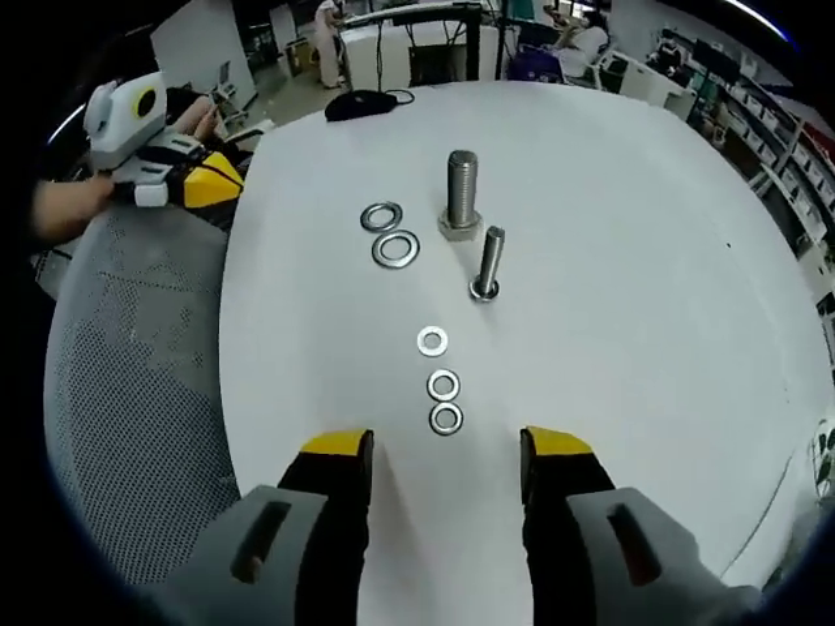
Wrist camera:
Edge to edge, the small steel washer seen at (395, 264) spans 1.4 inches.
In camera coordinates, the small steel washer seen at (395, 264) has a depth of 7.7 inches.
